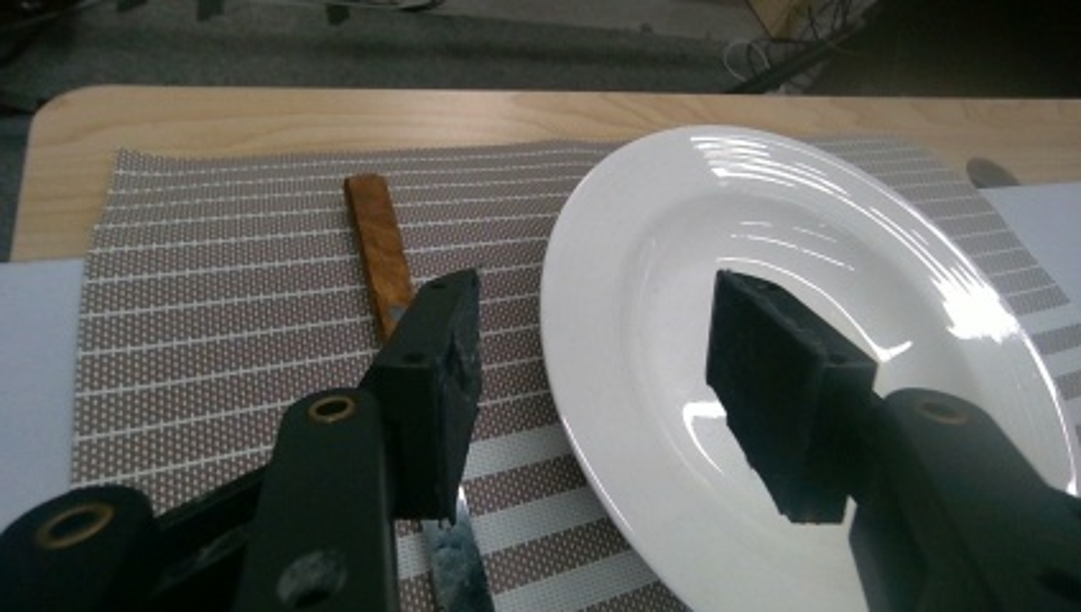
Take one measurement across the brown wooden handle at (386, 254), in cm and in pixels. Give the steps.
True size ≈ 1.4 cm
Opposite edges: (363, 260), (403, 250)
Size in pixels = √((403 - 363)² + (260 - 250)²) = 41 px
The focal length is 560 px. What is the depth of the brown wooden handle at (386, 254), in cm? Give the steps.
Depth = focal length · true size / size in pixels = 560 · 1.4 / 41 = 19.1 cm
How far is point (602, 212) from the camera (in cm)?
20.2
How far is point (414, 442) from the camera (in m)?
0.075
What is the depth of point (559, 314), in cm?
17.4
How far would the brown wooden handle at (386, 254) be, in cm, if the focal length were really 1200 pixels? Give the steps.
Depth = focal length · true size / size in pixels = 1200 · 1.4 / 41 = 41.0 cm
